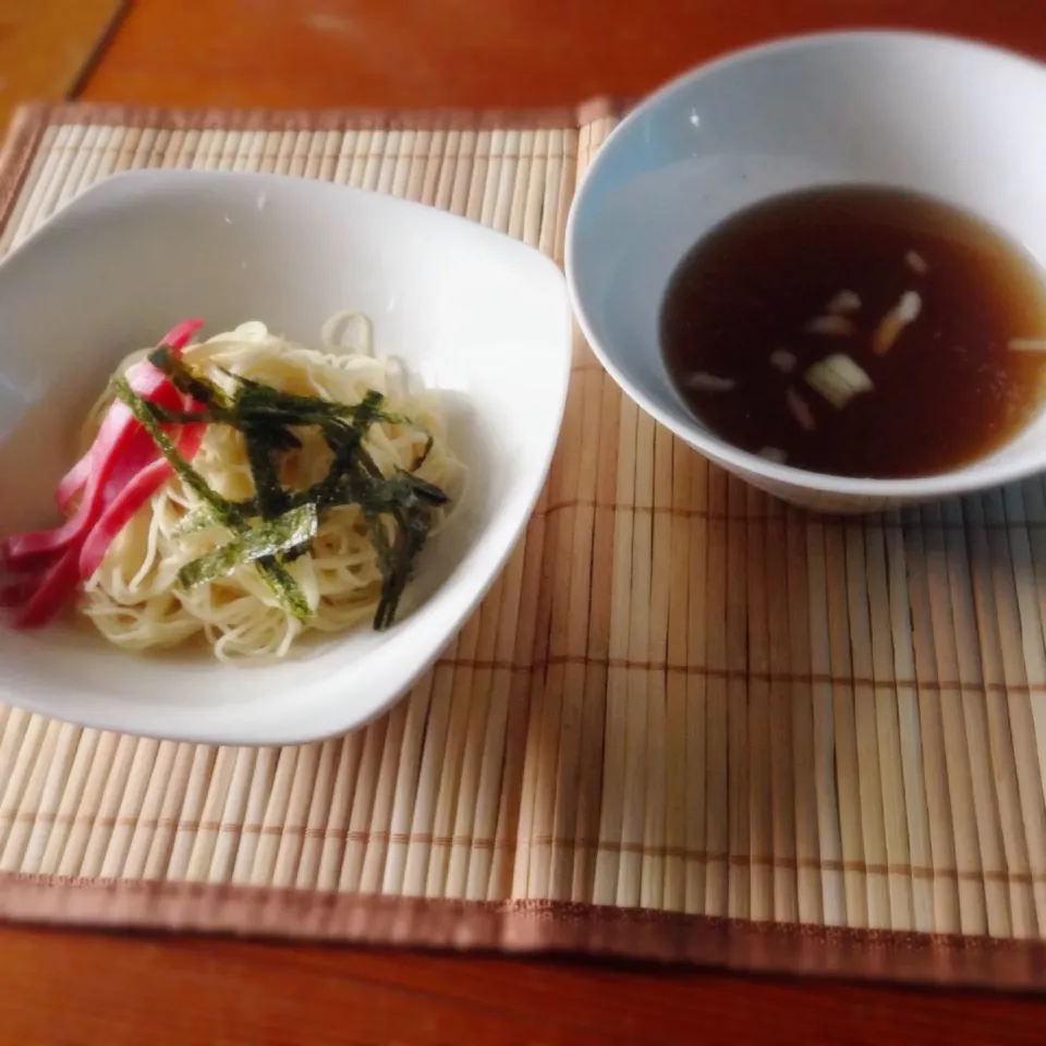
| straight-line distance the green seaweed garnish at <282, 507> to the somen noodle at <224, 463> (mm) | 24 |
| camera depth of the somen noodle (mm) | 454 |
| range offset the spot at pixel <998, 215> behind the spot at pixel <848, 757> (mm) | 77 |
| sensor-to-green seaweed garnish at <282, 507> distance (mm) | 447 |
